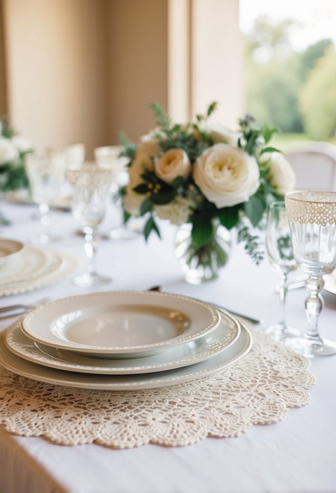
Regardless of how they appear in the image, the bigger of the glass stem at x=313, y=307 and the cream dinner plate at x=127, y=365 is the cream dinner plate.
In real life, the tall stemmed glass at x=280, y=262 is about 6.9 inches long.
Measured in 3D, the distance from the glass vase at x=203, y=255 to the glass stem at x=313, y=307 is 12.6 inches.
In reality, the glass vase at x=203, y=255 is 3.4 inches wide.
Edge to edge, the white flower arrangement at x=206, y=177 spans 9.7 inches.
